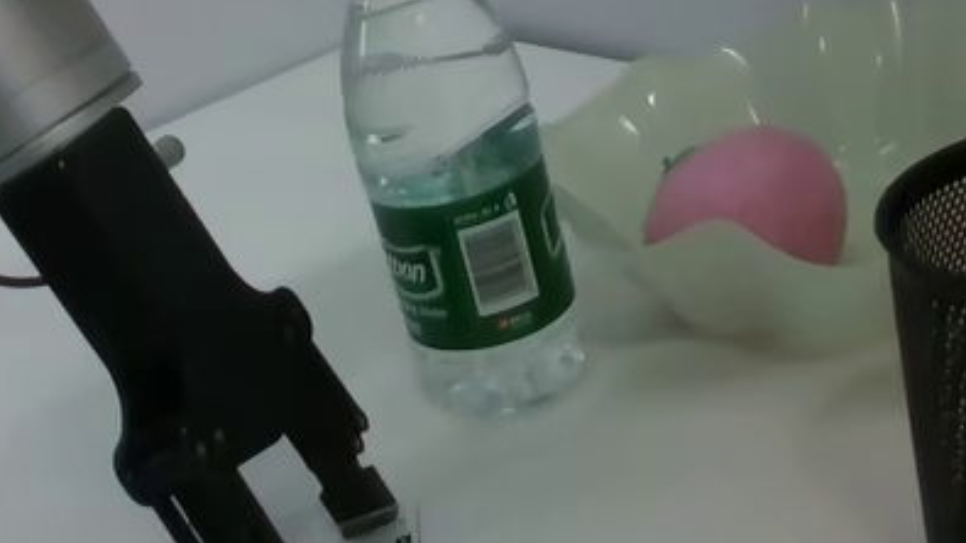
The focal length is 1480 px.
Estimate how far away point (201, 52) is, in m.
0.94
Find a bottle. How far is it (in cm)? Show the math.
Pixel: (443, 121)
Edges: (357, 163), (537, 118)
Span in pixels = √((537 − 357)² + (163 − 118)²) = 186 px
True span ≈ 5.8 cm
Distance = focal length × true span / span in pixels = 1480 × 5.8 / 186 = 46.2 cm
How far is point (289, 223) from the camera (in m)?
0.73
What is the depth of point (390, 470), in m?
0.49
